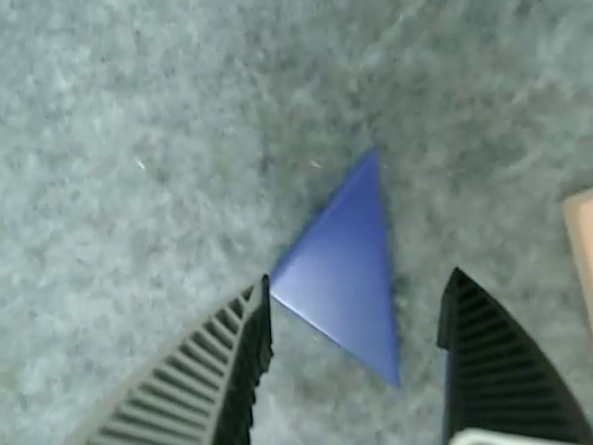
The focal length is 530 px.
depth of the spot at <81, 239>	15.4 cm.
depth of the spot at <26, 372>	16.4 cm.
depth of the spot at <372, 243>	14.2 cm.
